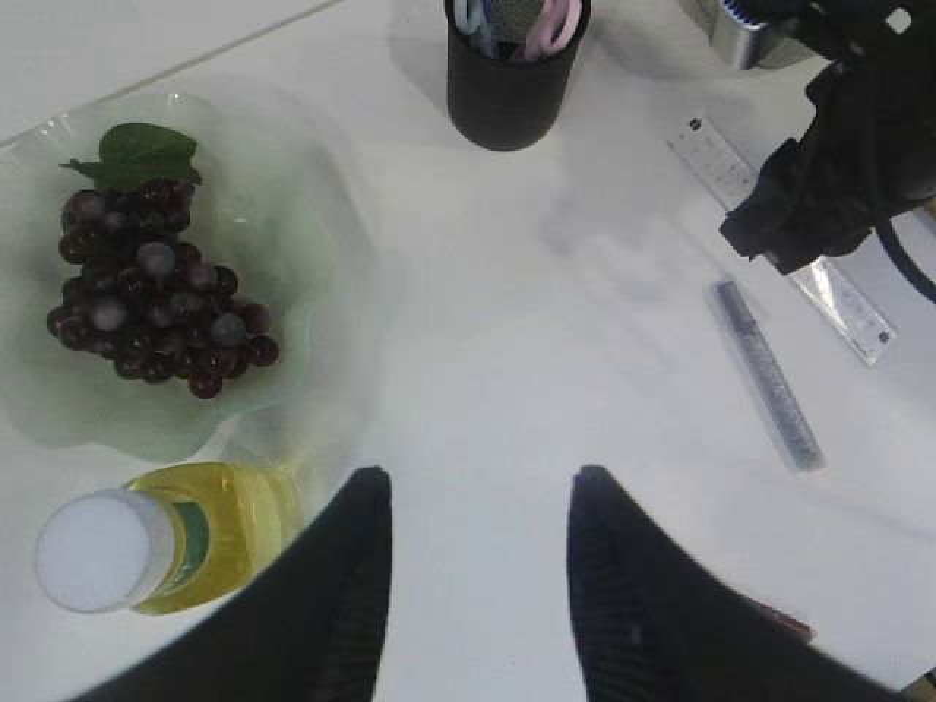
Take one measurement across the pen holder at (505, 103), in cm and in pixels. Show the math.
Real size ≈ 7.6 cm
Edge pixels: (448, 75), (568, 75)
Size in pixels = 568 − 448 = 120 px
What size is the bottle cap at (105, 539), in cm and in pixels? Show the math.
Real size ≈ 3.9 cm
Edge pixels: (105, 490), (105, 610)
Size in pixels = 610 − 490 = 120 px
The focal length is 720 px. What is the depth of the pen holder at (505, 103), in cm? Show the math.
Depth = focal length × real size ÷ size in pixels = 720 × 7.6 ÷ 120 = 45.6 cm
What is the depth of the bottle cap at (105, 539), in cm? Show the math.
Depth = focal length × real size ÷ size in pixels = 720 × 3.9 ÷ 120 = 23.4 cm
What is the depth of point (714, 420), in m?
0.463
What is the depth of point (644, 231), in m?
0.491
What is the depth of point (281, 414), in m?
0.456
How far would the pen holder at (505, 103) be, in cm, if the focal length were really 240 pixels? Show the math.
Depth = focal length × real size ÷ size in pixels = 240 × 7.6 ÷ 120 = 15.2 cm
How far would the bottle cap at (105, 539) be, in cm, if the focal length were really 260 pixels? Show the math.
Depth = focal length × real size ÷ size in pixels = 260 × 3.9 ÷ 120 = 8.4 cm
